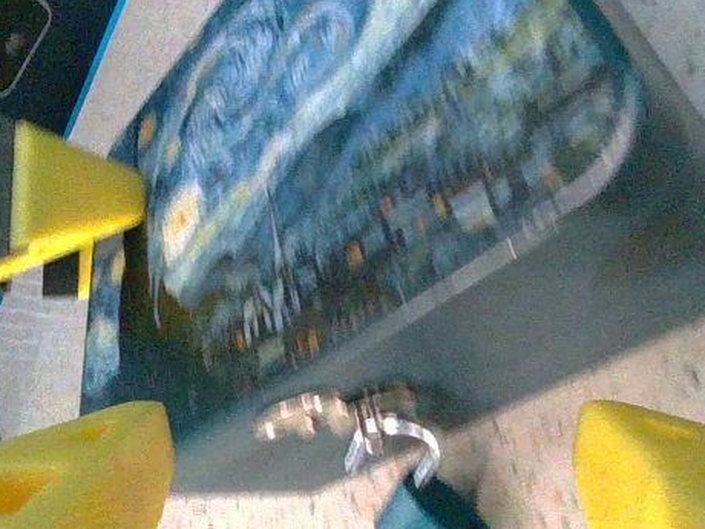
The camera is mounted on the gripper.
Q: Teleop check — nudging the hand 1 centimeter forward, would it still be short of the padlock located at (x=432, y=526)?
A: yes
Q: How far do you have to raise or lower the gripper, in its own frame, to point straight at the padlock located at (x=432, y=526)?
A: 5.6 cm down
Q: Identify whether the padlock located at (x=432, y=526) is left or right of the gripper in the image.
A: right
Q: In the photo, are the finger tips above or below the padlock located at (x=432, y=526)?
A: above
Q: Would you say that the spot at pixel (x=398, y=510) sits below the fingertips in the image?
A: yes
